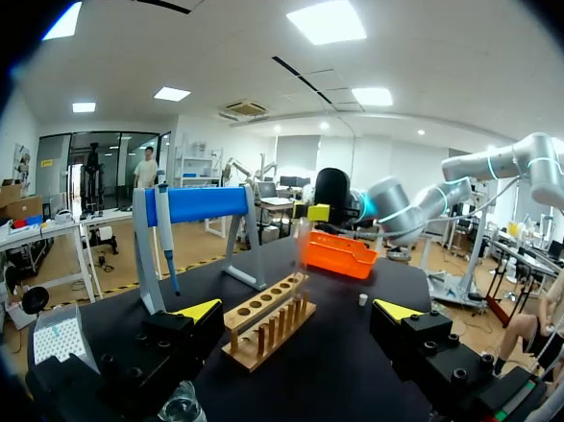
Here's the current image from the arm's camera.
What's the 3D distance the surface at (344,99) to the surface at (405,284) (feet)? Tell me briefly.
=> roughly 11.4 feet
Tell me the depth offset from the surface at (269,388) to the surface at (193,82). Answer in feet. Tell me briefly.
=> Around 7.9 feet, I think.
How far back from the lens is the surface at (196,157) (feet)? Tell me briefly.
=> 14.5 feet, roughly.
